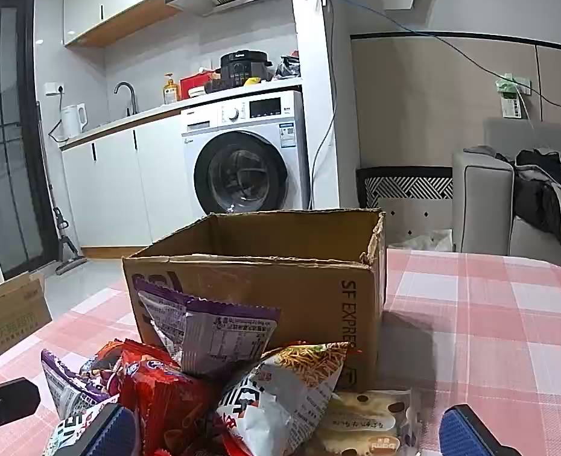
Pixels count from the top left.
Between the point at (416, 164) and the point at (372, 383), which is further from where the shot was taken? point at (416, 164)
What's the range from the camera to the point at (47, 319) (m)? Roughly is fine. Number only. 1.4
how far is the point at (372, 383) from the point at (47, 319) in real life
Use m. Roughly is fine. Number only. 1.6
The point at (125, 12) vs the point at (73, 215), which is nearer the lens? point at (125, 12)
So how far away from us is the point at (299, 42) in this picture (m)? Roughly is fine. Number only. 1.8
